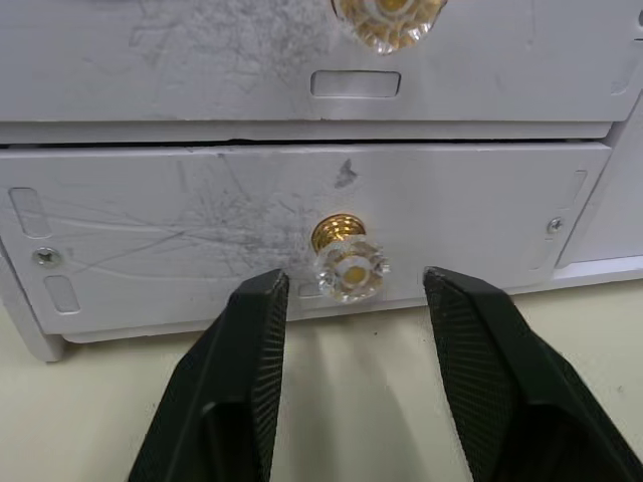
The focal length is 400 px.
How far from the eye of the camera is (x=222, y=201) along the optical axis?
91 mm

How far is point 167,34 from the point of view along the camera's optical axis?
0.227 feet

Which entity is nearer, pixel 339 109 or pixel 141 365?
pixel 339 109

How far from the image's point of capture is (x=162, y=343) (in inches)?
4.74

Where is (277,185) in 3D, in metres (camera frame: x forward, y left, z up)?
(0.092, 0.010, 0.013)

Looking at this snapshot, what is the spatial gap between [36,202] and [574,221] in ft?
0.460

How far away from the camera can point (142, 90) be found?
0.074 meters

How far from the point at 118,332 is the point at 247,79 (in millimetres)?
77

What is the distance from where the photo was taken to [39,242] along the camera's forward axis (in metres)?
0.087

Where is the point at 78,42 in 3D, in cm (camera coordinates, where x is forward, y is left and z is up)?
(6.7, 4.1, 3.4)

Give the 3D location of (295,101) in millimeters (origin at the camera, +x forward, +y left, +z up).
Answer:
(81, 5, 28)

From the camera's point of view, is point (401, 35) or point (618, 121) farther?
point (618, 121)

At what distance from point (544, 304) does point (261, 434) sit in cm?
12.8

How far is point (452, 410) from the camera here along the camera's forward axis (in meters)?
0.081

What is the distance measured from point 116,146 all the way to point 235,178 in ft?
0.083

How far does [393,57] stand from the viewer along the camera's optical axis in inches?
3.11

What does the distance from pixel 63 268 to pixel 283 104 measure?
6.4 cm

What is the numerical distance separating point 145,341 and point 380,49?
0.342 ft

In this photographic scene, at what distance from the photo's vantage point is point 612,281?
6.30 inches

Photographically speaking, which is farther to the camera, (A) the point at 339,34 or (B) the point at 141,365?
(B) the point at 141,365

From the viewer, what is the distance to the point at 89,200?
0.277ft
